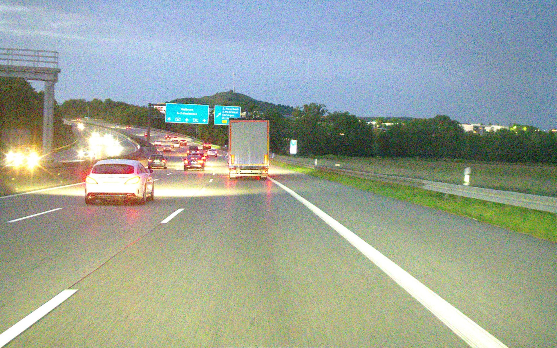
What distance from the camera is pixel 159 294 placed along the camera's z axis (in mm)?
10859

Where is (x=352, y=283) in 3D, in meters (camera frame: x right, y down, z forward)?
(0.90, 1.34, 11.88)

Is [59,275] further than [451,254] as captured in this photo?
No

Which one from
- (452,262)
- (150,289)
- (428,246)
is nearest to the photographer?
(150,289)

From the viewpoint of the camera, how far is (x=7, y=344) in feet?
26.0

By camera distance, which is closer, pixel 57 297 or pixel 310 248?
pixel 57 297

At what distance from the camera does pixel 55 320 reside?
9112mm

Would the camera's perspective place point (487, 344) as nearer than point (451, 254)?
Yes

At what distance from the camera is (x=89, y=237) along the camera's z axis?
723 inches

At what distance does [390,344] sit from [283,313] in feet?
5.74

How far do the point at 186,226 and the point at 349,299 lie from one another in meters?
10.8

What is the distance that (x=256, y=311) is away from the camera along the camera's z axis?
31.9ft

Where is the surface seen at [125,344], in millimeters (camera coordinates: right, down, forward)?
(-1213, 1391, 7998)

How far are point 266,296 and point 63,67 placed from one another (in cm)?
4883

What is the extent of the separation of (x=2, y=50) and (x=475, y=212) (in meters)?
38.5

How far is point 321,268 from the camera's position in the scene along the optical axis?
529 inches

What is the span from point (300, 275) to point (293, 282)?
693 mm

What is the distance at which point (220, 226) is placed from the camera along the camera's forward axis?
2117 cm

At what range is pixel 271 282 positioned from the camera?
12.1 m

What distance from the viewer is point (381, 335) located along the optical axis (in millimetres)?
8532

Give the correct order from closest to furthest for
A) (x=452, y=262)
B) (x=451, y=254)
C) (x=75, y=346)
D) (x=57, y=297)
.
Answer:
(x=75, y=346), (x=57, y=297), (x=452, y=262), (x=451, y=254)

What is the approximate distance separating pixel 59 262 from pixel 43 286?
2.56 m

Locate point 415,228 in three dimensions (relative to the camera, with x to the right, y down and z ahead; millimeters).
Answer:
(2914, 1217, 20798)
